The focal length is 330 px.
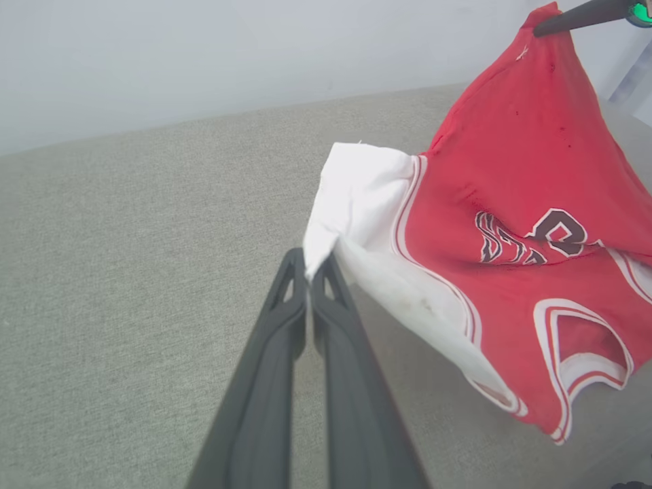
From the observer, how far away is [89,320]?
259 millimetres

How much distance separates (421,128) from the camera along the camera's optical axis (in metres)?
0.445

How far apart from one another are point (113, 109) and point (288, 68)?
1.016 feet

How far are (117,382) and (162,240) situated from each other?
12.6 centimetres

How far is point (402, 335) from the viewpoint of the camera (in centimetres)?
27.2

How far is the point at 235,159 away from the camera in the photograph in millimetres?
388

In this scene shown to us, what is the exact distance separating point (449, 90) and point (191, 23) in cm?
42.6

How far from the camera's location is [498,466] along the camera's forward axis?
23.8 cm

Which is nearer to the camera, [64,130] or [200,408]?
[200,408]

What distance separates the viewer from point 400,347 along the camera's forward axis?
0.267 m

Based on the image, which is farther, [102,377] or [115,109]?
[115,109]

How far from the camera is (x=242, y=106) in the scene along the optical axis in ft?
2.026

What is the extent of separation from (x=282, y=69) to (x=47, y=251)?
0.476 meters

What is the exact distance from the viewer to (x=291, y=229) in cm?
32.4

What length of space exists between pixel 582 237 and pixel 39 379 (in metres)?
0.460

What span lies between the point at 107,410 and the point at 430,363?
0.236m

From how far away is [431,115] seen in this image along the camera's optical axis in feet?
1.546

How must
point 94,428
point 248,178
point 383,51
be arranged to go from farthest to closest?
point 383,51 > point 248,178 > point 94,428

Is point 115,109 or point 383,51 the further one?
point 383,51

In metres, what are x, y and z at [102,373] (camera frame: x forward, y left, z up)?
(0.238, 0.163, -0.094)

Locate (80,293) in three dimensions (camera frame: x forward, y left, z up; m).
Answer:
(0.273, 0.206, -0.041)

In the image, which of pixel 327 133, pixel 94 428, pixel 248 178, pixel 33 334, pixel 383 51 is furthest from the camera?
pixel 383 51

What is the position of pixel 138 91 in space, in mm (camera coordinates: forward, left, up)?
(534, 313, 256)
